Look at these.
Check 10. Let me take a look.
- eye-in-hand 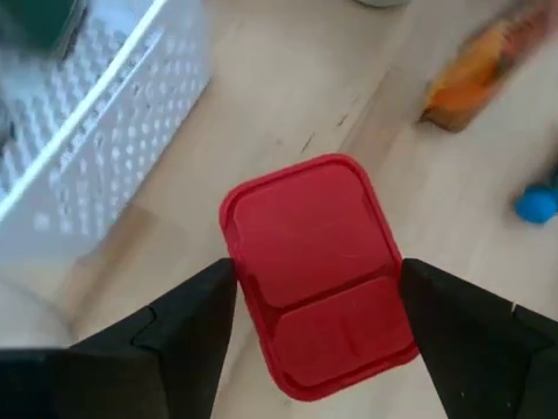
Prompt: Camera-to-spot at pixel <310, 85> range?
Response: 20.7 cm

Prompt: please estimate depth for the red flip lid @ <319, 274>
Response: 10.7 cm

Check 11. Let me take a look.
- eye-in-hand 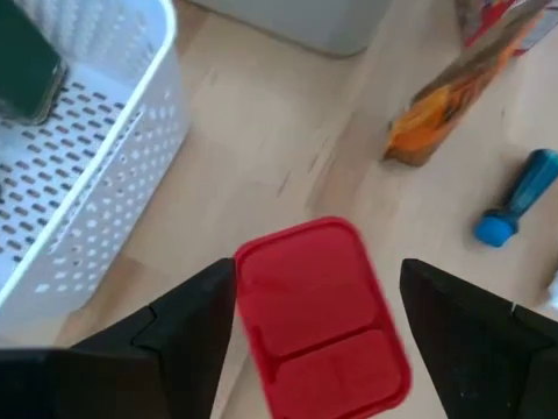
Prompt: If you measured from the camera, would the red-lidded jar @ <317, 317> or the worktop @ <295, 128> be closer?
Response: the red-lidded jar

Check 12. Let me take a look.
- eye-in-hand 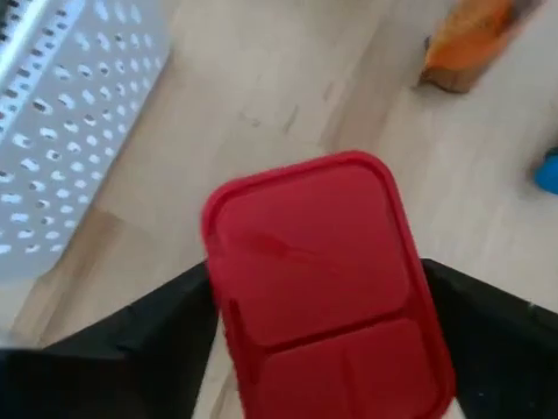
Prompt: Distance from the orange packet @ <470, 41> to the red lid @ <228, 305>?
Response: 13.2 cm

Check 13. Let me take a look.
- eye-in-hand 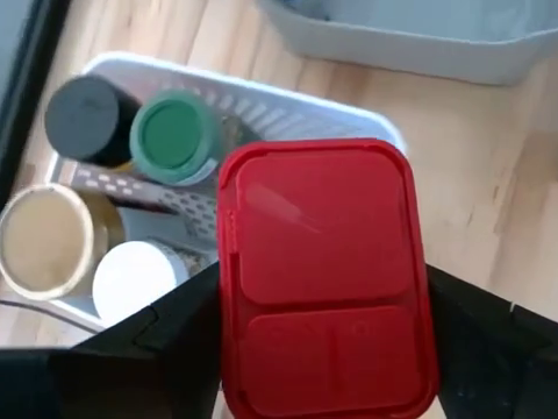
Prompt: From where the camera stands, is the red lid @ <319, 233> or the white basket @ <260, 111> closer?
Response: the red lid

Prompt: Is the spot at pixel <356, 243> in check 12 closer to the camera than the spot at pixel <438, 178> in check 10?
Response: yes

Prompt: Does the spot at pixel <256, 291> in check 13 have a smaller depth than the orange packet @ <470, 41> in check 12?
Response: yes

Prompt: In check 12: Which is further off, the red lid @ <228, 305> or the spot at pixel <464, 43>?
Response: the spot at pixel <464, 43>

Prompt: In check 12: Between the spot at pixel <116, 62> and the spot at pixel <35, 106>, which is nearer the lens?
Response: the spot at pixel <35, 106>

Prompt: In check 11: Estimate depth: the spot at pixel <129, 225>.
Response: 19.4 cm

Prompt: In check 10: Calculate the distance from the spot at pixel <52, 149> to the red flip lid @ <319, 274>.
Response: 8.4 cm

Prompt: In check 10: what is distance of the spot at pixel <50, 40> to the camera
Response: 19.0 cm

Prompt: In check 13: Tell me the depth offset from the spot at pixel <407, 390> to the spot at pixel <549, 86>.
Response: 16.3 cm

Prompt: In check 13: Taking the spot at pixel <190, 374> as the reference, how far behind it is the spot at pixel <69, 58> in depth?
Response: 26.2 cm

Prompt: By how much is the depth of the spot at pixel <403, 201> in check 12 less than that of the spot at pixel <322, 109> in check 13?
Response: 3.2 cm

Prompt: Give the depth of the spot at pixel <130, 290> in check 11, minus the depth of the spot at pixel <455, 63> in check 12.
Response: 4.5 cm

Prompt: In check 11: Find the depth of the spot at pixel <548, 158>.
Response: 21.0 cm

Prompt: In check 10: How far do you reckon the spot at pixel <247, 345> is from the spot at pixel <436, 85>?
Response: 15.2 cm

